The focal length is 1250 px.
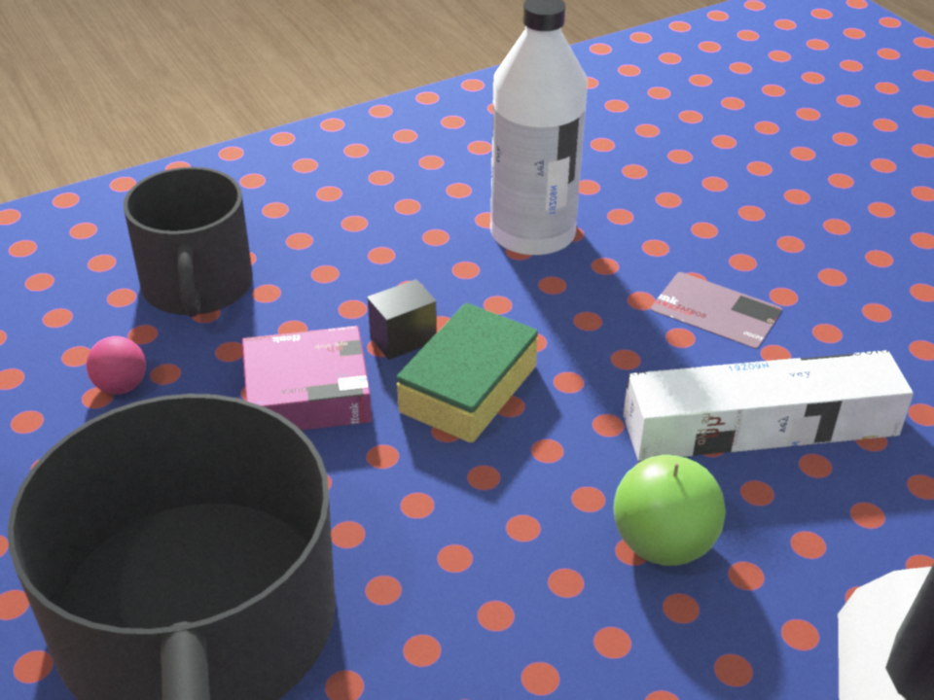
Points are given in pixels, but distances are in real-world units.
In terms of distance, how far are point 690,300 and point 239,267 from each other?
342 mm

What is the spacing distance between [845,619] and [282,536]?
1.155 feet

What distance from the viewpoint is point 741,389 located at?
2.701 feet

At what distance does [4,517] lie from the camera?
790 mm

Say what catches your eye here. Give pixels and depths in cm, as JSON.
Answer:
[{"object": "sponge", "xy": [467, 371], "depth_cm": 84.3}, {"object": "box", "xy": [766, 404], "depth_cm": 81.2}]

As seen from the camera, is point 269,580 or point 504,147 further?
point 504,147

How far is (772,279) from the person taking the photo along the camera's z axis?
976 millimetres

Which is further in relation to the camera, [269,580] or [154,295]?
[154,295]

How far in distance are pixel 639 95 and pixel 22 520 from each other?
2.385 ft

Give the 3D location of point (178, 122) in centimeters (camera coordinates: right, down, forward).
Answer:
(-67.0, -52.8, 290.7)

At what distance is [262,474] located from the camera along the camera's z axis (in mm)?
767

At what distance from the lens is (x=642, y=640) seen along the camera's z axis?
72.4 cm

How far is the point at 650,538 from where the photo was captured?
73.2 centimetres

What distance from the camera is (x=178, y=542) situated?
77.1 centimetres

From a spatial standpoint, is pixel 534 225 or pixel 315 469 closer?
pixel 315 469

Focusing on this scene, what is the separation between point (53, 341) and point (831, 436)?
0.56 m

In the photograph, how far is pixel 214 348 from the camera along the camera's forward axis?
2.989 feet

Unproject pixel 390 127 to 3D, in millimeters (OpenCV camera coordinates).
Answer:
(-69, -202, 1138)
